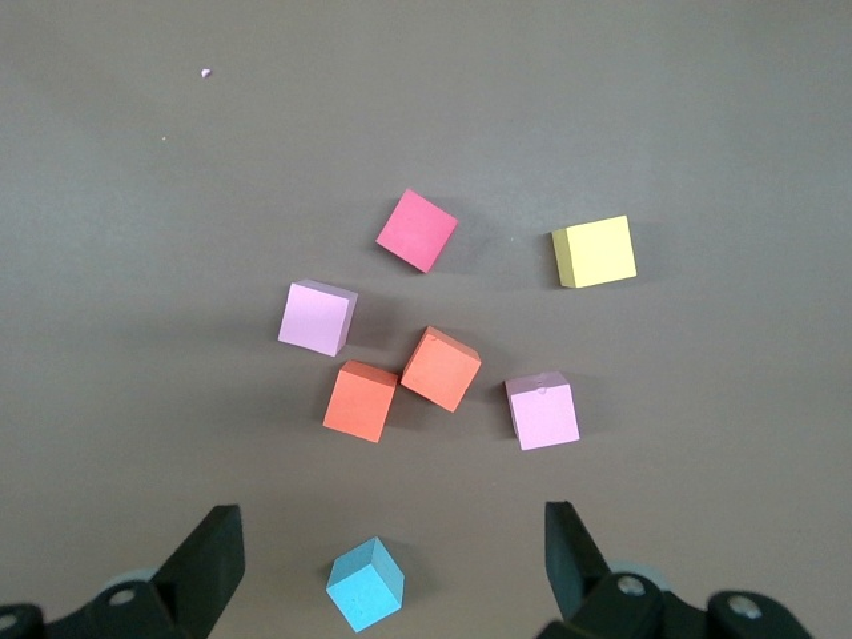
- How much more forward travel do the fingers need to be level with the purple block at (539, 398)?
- Approx. 13.6in.
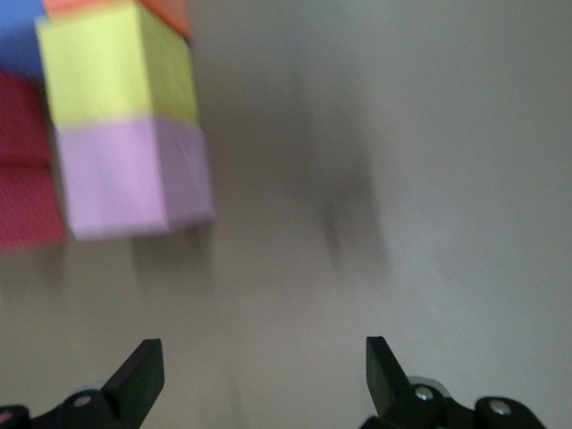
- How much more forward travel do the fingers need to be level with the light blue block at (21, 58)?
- Approx. 3.6in.
